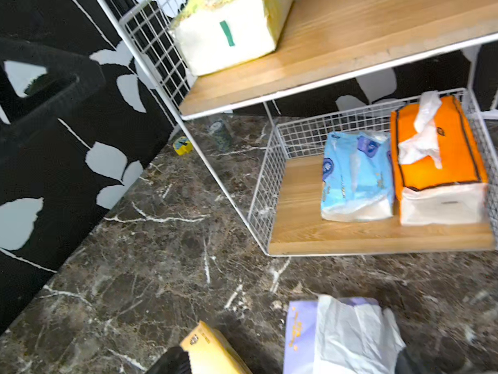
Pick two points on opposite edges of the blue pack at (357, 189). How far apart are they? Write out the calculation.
Physical span ≈ 13.7 cm
Edges: (357, 132), (357, 221)
Span in pixels = 221 - 132 = 89 px
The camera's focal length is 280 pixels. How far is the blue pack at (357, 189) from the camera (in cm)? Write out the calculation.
Distance = focal length * physical span / span in pixels = 280 * 13.7 / 89 = 43.1 cm
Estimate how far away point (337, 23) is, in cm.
22.6
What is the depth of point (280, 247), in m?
0.408
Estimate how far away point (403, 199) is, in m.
0.328
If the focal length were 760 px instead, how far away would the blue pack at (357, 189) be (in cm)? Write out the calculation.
Distance = focal length * physical span / span in pixels = 760 * 13.7 / 89 = 117.0 cm
